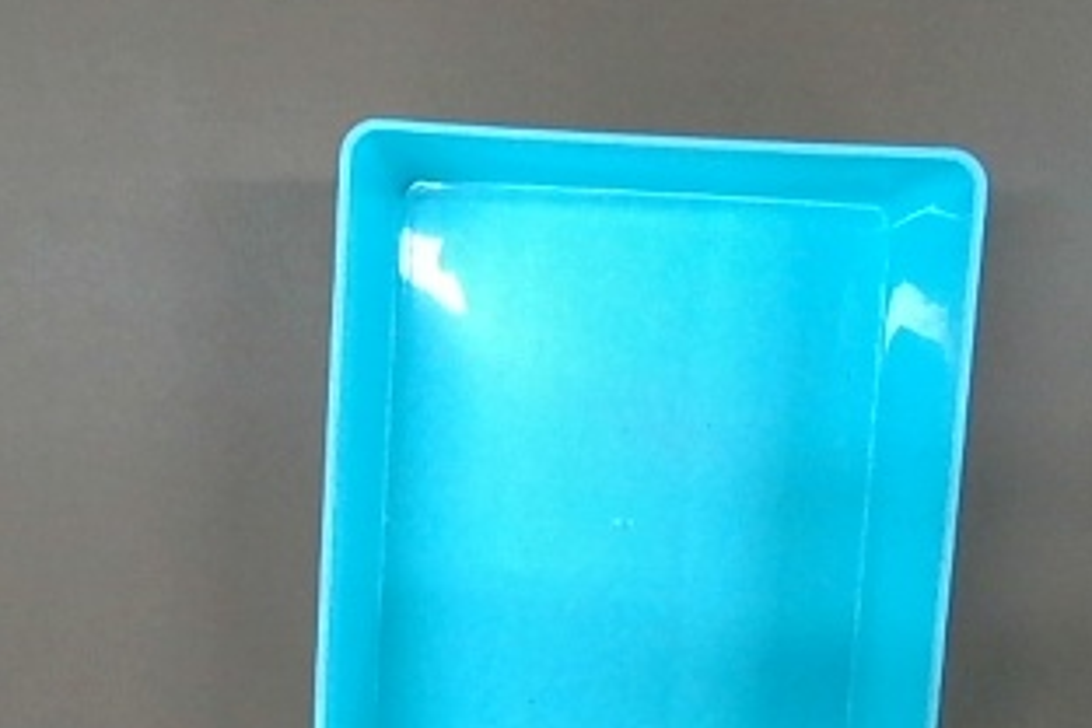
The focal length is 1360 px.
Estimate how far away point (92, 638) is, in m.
0.637
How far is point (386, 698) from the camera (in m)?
0.635
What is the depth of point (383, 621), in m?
0.631
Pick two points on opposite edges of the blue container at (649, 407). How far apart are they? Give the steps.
Actual span: about 24.9 cm
Opposite edges: (328, 530), (950, 563)
Apparent span = sqrt((950 - 328)^2 + (563 - 530)^2) = 623 px
